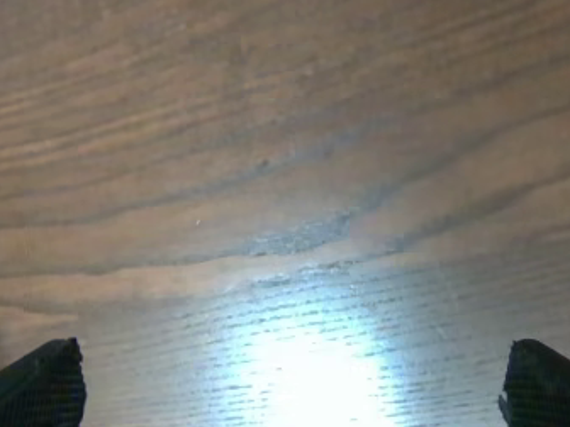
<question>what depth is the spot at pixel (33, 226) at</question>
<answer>269mm from the camera.</answer>
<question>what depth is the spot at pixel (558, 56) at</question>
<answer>199mm from the camera.</answer>
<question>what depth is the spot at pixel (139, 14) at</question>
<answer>233mm from the camera.</answer>
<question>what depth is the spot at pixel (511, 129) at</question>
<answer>209mm from the camera.</answer>
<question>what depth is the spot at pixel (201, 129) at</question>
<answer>238mm from the camera.</answer>
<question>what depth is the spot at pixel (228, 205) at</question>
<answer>243mm from the camera.</answer>
